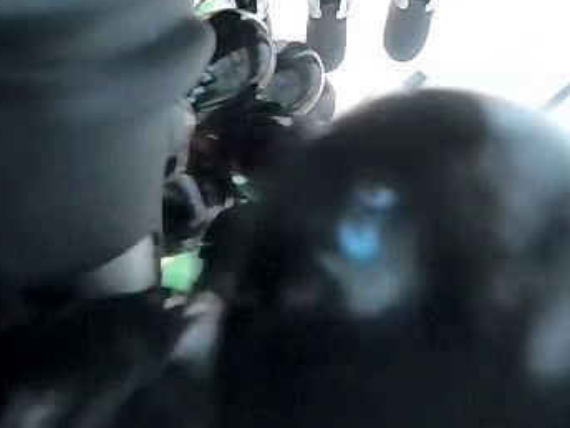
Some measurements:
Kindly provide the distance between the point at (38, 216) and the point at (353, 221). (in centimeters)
5.1
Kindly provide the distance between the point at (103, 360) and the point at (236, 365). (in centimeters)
1.9
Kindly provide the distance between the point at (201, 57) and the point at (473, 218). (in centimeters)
5.6
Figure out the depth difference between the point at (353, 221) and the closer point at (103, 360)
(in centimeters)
2.4
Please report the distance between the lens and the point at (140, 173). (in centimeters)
6.5
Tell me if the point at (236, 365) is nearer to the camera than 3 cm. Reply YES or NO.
NO
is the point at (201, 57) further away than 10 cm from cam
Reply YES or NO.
NO
